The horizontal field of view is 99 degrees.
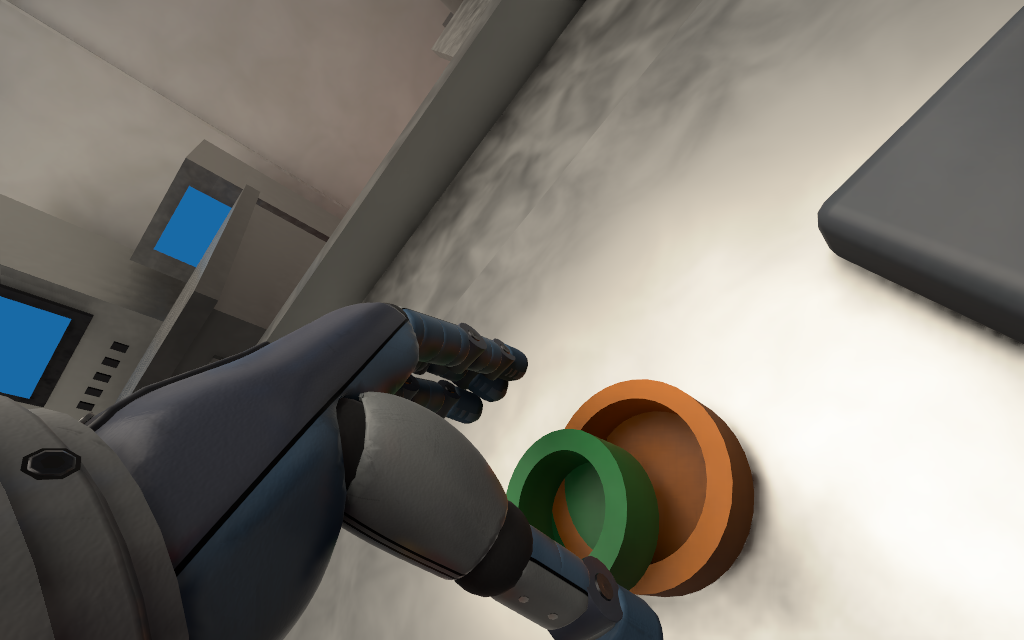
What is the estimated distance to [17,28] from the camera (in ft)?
7.448

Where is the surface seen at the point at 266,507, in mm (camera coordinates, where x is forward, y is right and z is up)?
(56, -32, -24)

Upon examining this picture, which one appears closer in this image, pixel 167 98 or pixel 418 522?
pixel 418 522

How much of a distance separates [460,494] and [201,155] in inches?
120.85

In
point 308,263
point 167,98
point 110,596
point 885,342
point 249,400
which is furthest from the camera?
point 167,98

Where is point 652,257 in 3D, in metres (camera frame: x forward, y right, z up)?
(0.224, 0.072, 0.032)

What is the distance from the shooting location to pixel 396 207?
1.952 feet

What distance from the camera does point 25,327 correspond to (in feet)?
7.336

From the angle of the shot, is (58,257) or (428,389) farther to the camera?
(58,257)

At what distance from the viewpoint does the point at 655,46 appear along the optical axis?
15.13 inches

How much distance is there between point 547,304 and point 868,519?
17.8cm

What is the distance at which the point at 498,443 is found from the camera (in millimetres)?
248

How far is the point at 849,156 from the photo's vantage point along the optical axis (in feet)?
0.569

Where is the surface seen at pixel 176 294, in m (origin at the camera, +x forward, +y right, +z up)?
(2.717, -2.087, 0.159)

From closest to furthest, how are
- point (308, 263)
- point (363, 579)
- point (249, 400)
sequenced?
point (249, 400)
point (363, 579)
point (308, 263)

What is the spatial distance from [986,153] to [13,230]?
3520mm

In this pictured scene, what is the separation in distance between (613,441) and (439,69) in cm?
335.9

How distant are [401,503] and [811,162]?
0.676 ft

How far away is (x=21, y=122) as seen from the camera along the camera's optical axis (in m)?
2.466

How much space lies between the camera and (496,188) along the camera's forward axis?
1.613ft

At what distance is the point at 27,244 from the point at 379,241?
9.473ft

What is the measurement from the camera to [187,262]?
2559 mm

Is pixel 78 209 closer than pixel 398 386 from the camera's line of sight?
No
